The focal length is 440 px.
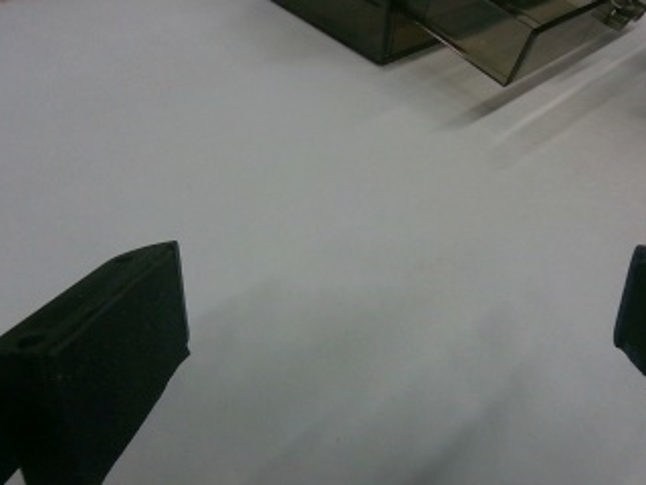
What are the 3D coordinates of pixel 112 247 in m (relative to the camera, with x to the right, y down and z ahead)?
(-0.081, 0.002, 0.174)

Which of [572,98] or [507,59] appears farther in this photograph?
[572,98]

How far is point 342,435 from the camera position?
13.0 cm

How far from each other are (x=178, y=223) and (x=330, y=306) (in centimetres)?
7.3

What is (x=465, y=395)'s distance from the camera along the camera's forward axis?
0.139 metres

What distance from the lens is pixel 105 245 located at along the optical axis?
0.175 m

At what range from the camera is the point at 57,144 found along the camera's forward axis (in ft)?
0.698

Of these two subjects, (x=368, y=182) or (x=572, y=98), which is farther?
(x=572, y=98)

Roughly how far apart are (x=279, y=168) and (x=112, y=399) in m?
0.150

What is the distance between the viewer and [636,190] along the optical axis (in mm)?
207

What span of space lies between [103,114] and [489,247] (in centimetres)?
19.9

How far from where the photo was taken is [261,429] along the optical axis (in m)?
0.131

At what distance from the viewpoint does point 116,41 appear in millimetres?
279

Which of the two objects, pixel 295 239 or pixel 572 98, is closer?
pixel 295 239

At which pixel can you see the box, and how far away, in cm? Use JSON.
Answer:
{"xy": [376, 25], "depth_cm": 25.9}

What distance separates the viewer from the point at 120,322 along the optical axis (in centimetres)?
7.2

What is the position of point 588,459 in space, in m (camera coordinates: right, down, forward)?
(0.081, 0.066, 0.127)
